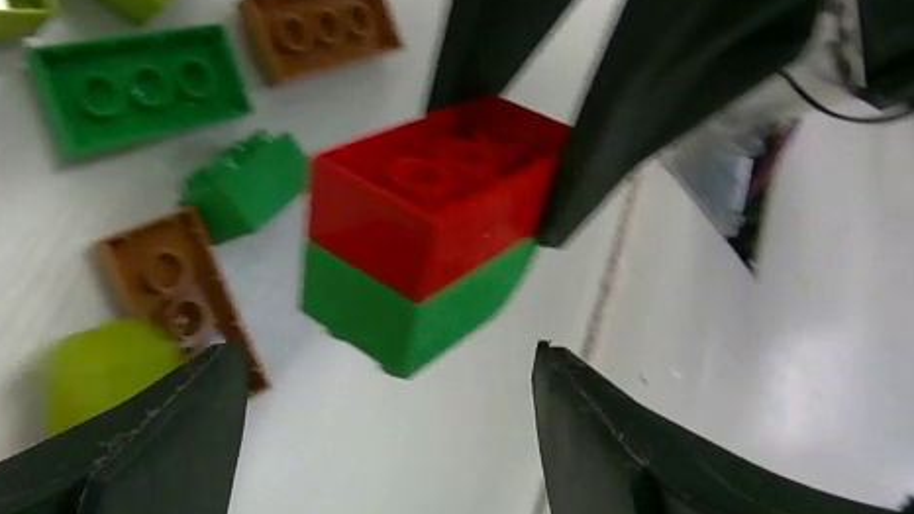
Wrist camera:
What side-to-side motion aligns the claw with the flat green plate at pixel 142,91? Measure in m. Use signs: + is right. -0.079
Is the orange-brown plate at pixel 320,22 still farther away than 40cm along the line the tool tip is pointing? no
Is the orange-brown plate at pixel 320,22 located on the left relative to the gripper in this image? yes
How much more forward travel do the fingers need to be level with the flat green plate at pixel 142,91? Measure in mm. 115
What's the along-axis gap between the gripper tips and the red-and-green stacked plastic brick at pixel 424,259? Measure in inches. 0.5
